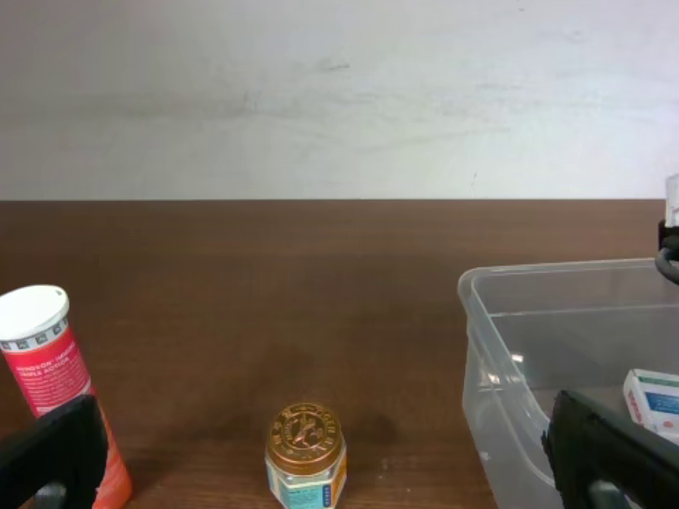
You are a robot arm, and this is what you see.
Q: To shove the container seen at (573, 323) toward the middle of the image, which side of it do you press on, left or right?
A: right
Q: Would tapping the container seen at (573, 323) from the right move it closer to the middle of the image?
A: yes
